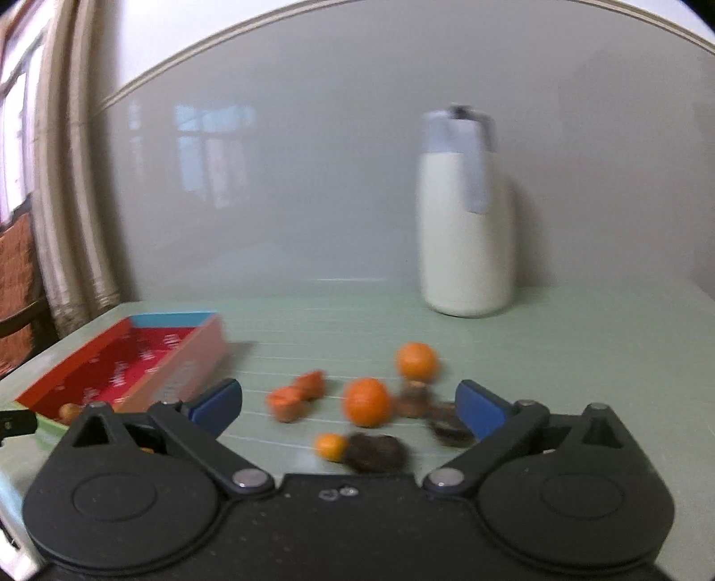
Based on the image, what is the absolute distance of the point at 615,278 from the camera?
43.2 cm

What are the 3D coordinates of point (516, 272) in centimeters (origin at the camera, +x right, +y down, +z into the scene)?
(26.6, -5.1, 48.3)

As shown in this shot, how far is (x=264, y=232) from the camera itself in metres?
0.573

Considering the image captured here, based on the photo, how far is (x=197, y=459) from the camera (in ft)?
0.199

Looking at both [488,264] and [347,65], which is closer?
[488,264]

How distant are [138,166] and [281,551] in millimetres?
814

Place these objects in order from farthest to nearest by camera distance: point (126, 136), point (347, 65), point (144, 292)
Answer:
point (144, 292)
point (126, 136)
point (347, 65)

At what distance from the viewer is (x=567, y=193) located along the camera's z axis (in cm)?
41.6

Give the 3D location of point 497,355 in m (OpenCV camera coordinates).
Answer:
(0.152, 0.052, 0.316)

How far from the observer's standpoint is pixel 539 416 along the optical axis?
7.7cm

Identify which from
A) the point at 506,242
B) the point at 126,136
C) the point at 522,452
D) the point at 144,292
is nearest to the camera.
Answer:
the point at 522,452

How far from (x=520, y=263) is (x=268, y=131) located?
0.473 m

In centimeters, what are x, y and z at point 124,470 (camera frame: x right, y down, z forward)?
(-4.5, 3.3, 4.9)

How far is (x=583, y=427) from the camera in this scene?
67 mm

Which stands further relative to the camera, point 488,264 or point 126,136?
point 126,136

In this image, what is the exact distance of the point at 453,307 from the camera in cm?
40.8

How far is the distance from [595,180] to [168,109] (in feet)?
2.666

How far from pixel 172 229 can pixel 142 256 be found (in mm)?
132

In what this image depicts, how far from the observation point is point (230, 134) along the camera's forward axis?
0.523 m

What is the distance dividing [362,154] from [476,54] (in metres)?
0.253

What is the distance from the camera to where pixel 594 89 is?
33.5 centimetres

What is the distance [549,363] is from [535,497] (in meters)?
0.293

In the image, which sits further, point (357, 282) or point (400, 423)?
point (357, 282)
